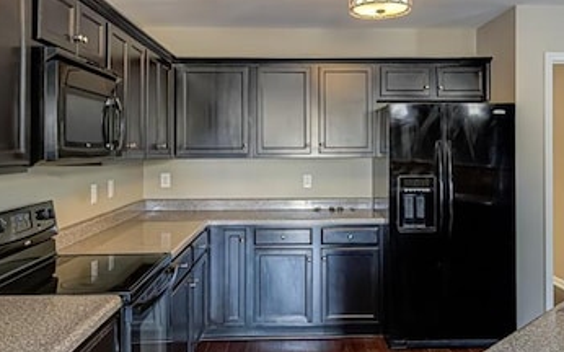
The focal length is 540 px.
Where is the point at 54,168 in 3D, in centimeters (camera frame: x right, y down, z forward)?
(-123, -4, 299)

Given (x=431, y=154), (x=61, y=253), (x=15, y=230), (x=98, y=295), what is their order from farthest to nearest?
(x=431, y=154) > (x=61, y=253) > (x=15, y=230) > (x=98, y=295)

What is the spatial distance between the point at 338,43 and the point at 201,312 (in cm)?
247

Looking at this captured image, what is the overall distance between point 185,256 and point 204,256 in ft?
2.06

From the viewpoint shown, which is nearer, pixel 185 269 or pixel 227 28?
pixel 185 269

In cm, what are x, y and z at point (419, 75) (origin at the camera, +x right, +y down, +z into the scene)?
(111, -81, 425)

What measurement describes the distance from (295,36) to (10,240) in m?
2.96

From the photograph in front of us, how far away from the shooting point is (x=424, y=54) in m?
4.55

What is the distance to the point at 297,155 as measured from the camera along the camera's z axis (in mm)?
4317

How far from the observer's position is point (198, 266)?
3581 millimetres

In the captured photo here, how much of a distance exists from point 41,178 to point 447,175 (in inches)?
101

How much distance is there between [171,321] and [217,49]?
2559mm

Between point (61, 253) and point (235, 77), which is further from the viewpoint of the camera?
point (235, 77)

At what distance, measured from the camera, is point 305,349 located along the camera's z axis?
3.85m

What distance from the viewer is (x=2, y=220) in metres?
2.28

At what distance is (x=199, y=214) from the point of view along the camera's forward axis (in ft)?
14.5

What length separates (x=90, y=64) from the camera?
7.93 ft

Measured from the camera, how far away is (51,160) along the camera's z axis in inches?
81.4

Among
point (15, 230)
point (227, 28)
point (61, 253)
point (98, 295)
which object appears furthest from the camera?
point (227, 28)

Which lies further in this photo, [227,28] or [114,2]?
[227,28]

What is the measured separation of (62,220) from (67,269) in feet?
2.21

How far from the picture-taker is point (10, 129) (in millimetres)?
1860

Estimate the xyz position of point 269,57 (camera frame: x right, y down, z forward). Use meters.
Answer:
(-0.10, -0.96, 4.37)
